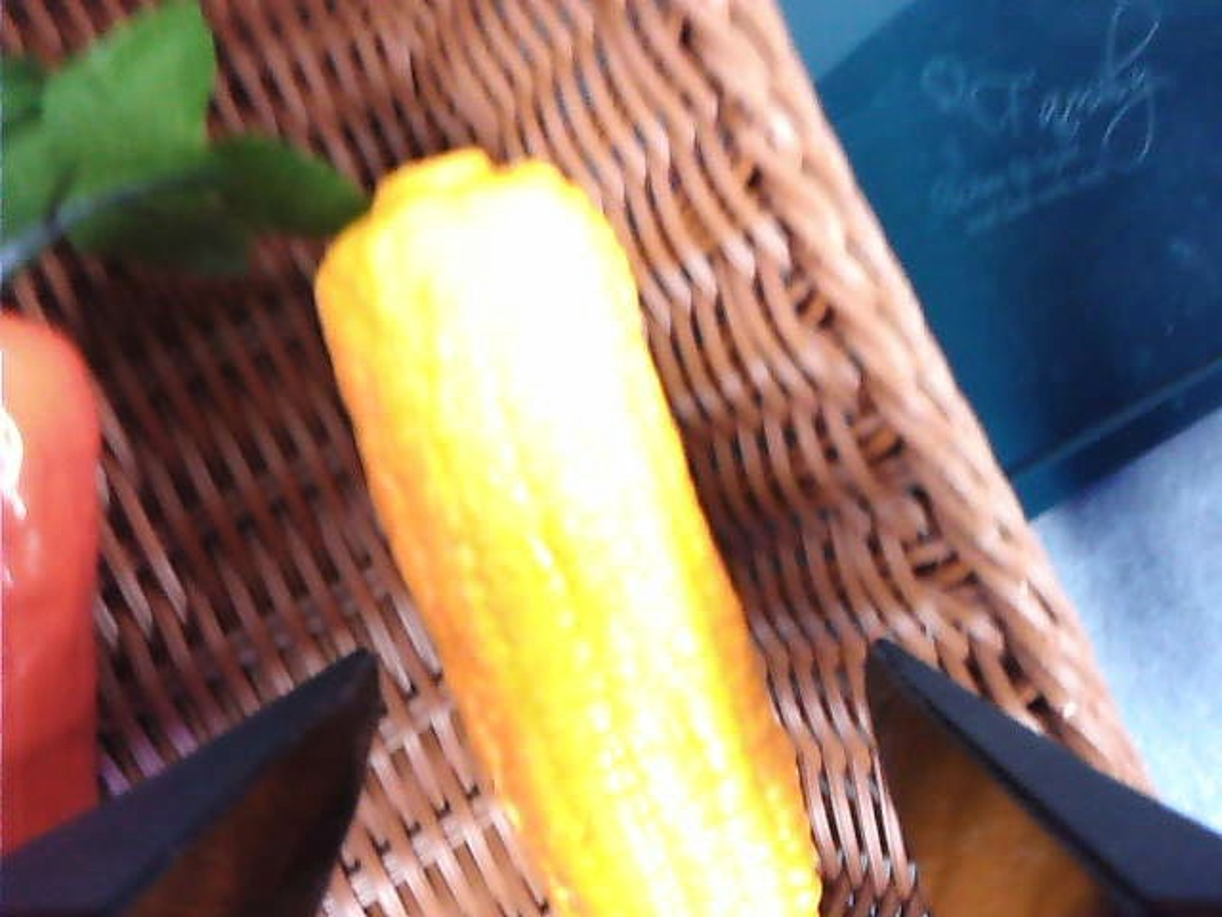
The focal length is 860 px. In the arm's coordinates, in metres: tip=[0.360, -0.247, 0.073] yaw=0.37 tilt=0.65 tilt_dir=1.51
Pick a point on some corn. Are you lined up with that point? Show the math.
Corn: pixel (564, 572)
Going straight down, the gripper lands at: (632, 668)
Error right in the picture ≈ -0.011 m
Error up in the picture ≈ 0.013 m
Picture right, in the arm's axes = (cos(yaw), sin(yaw)) = (cos(0.37), sin(0.37)) = (0.932, 0.362)
Picture up, in the arm's axes = (-sin(yaw), cos(yaw)) = (-0.362, 0.932)
Move = error right × picture right + error up × picture up = -0.011 × (0.932, 0.362) + 0.013 × (-0.362, 0.932) = (-0.015, 0.008) m
Target = tip + move = (0.360, -0.247) + (-0.015, 0.008) = (0.345, -0.239) m
Distance to move = √((-0.015)² + 0.008²) = 0.017 m
Lined up (within 0.02 m)? 0.017 < 0.02, so yes
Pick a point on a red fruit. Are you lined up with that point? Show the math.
Red fruit: pixel (41, 572)
Going straight down, the gripper lands at: (632, 668)
Error right in the picture ≈ -0.074 m
Error up in the picture ≈ 0.013 m
Picture right, in the arm's axes = (cos(yaw), sin(yaw)) = (cos(0.37), sin(0.37)) = (0.932, 0.362)
Picture up, in the arm's axes = (-sin(yaw), cos(yaw)) = (-0.362, 0.932)
Move = error right × picture right + error up × picture up = -0.074 × (0.932, 0.362) + 0.013 × (-0.362, 0.932) = (-0.074, -0.015) m
Target = tip + move = (0.360, -0.247) + (-0.074, -0.015) = (0.286, -0.262) m
Distance to move = √((-0.074)² + (-0.015)²) = 0.076 m
Lined up (within 0.02 m)? 0.076 ≥ 0.02, so no
